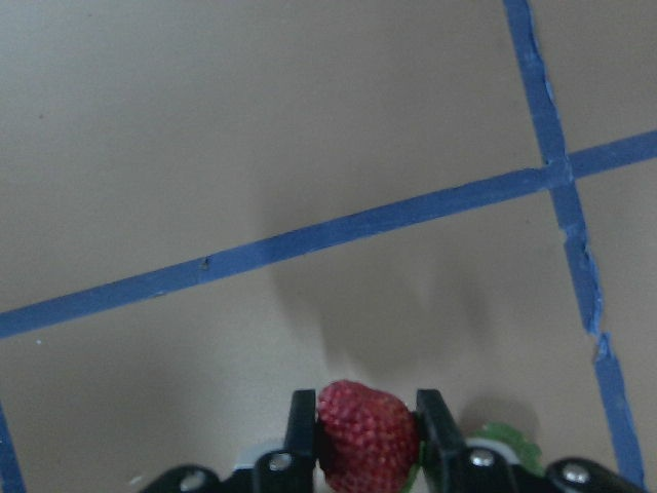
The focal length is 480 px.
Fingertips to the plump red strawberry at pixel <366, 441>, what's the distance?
The plump red strawberry at pixel <366, 441> is 0.018 m away.
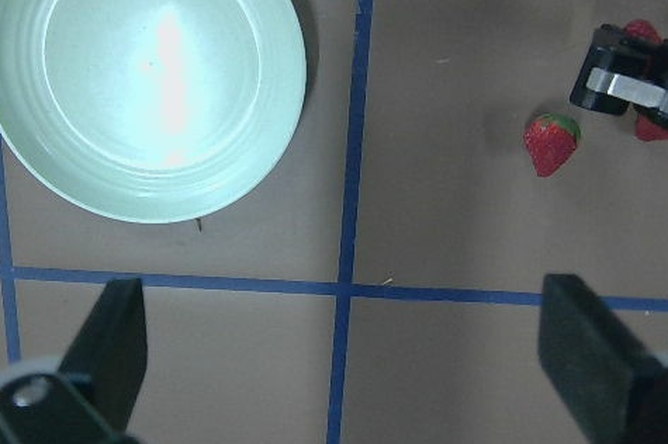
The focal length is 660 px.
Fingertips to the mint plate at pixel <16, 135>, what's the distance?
The mint plate at pixel <16, 135> is 0.316 m away.
